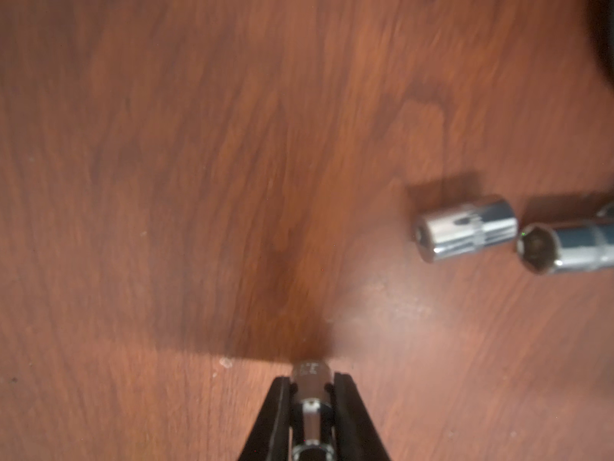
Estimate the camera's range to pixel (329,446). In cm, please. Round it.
7 cm

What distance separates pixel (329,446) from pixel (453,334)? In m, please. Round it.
0.07 m

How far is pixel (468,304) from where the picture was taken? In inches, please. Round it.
4 in

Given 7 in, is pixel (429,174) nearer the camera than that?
yes

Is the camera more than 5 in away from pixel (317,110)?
no

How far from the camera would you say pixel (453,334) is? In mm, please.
107 mm

